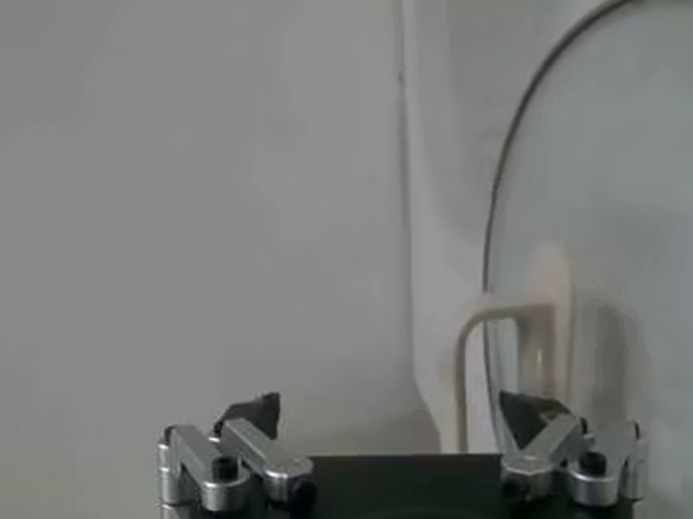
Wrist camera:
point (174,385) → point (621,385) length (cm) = 52.1
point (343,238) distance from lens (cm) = 63.3
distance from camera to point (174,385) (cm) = 63.9
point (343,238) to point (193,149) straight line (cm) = 18.7
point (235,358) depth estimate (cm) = 64.3
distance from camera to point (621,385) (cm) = 23.4
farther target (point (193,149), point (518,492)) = point (193,149)
